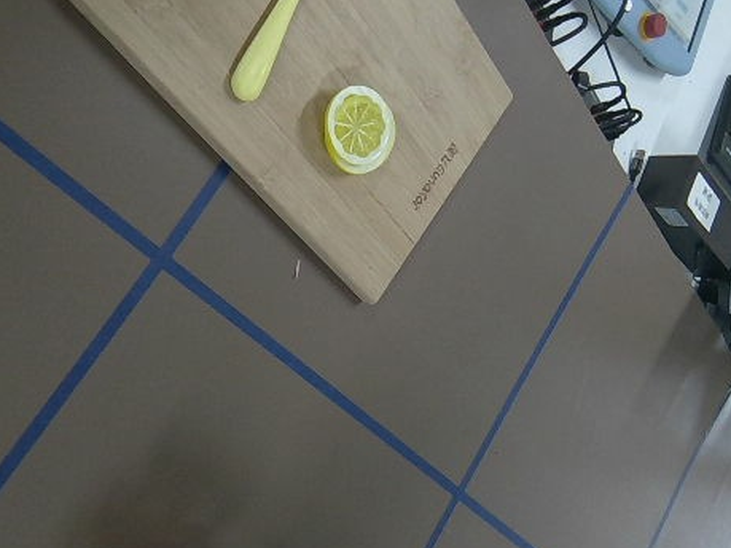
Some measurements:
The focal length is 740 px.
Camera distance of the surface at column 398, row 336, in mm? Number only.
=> 646
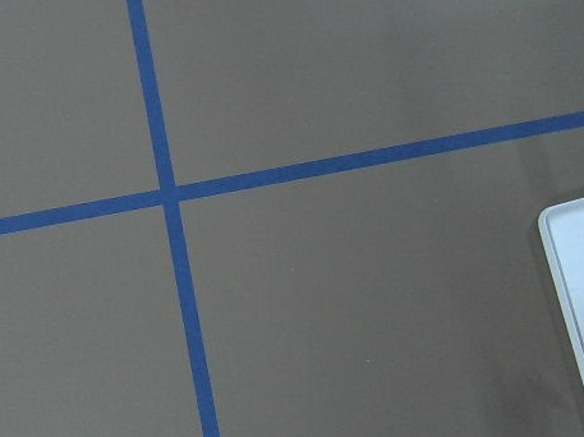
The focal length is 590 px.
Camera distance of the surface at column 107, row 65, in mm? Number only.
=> 372
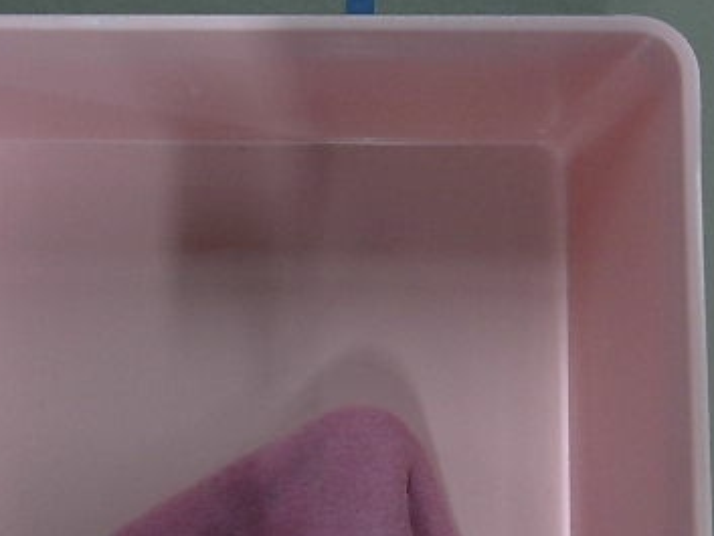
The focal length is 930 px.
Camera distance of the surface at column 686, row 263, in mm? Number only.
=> 231
